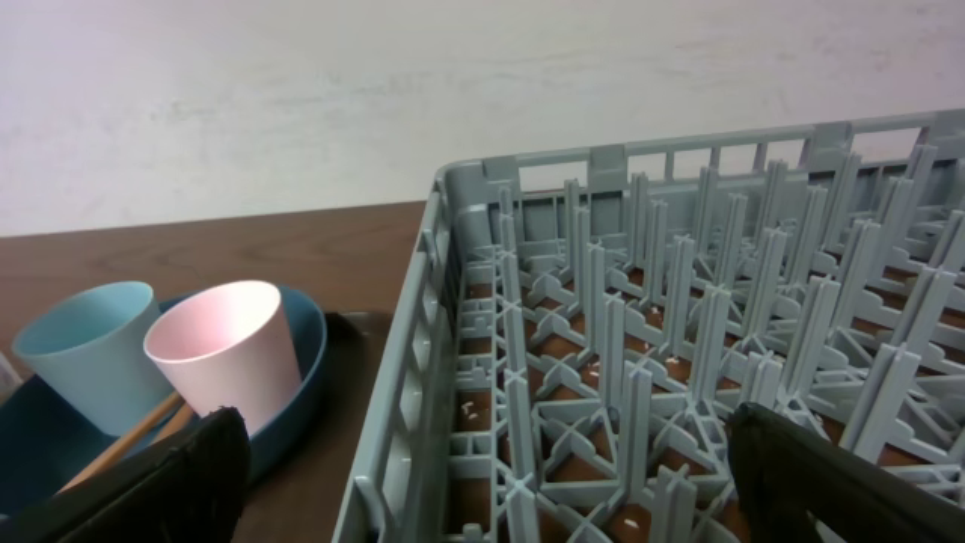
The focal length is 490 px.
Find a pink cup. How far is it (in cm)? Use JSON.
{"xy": [226, 364], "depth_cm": 26.0}
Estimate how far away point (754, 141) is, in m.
0.414
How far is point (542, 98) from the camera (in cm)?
55.3
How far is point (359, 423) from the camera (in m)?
0.324
